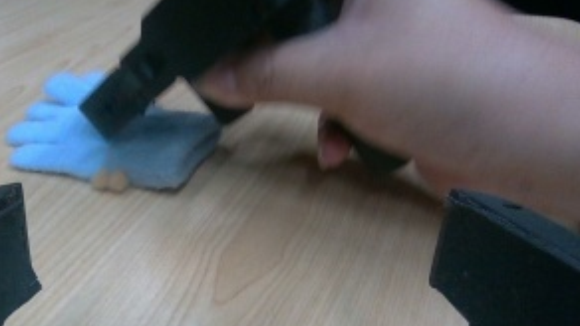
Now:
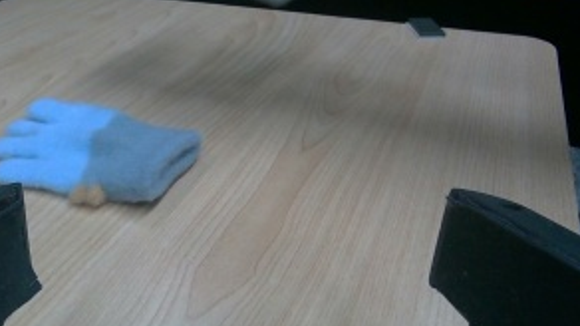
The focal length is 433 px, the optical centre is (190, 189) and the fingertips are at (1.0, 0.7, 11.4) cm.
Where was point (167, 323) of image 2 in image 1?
[194, 307]
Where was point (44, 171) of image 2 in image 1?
[66, 157]
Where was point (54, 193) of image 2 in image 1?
[76, 178]
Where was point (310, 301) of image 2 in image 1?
[340, 286]
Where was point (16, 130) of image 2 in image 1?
[35, 115]
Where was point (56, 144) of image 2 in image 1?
[76, 129]
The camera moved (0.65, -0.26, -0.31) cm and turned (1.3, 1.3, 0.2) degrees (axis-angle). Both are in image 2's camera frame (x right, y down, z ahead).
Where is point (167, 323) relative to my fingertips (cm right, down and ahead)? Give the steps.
Same point in image 1: (194, 307)
Lens distortion: small
With the camera's turn undone = (194, 307) rotated by (-1.3, -1.3, -0.2) degrees = (185, 318)
Disparity in x = 185 - 167 = 18 px
Pixels from centre = 185 - 190 = -5 px
Depth = (focal length · move right - pixels from centre · move ahead) / disparity = (433 · 0.65 - (-5) · (-0.31)) / 18 = (281.45 - 1.55) / 18 = 279.9 / 18 = 15.5 cm
Right of the camera = (x - centre x) · depth / focal length = (167 - 190) · 15.5 / 433 = -0.8 cm
Down from the camera = (y - centre y) · depth / focal length = (323 - 189) · 15.5 / 433 = 4.8 cm
Offset = (right, down, depth) - fingertips = (-0.8, 4.8, 15.5) - (1.0, 0.7, 11.4) = (-1.8, 4.1, 4.1) cm
Between the fingers? no
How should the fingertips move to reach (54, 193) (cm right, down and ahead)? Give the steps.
Same point in image 1: (76, 178)
Lens distortion: small
With the camera's turn undone = (76, 178) rotated by (-1.3, -1.3, -0.2) degrees = (65, 188)
Disparity in x = 65 - 54 = 11 px
Pixels from centre = 65 - 190 = -125 px
Depth = (focal length · move right - pixels from centre · move ahead) / disparity = (433 · 0.65 - (-125) · (-0.31)) / 11 = (281.45 - 38.75) / 11 = 242.7 / 11 = 22.1 cm
Right of the camera = (x - centre x) · depth / focal length = (54 - 190) · 22.1 / 433 = -6.9 cm
Down from the camera = (y - centre y) · depth / focal length = (193 - 189) · 22.1 / 433 = 0.2 cm
Offset = (right, down, depth) - fingertips = (-6.9, 0.2, 22.1) - (1.0, 0.7, 11.4) = (-7.9, -0.5, 10.7) cm
Between the fingers? no
